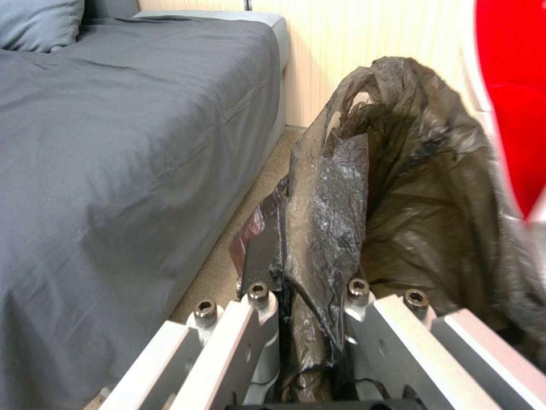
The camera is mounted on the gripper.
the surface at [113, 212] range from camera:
32 cm
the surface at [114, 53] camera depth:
63 cm
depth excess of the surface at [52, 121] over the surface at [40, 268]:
15 cm
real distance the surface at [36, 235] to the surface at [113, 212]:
7 cm
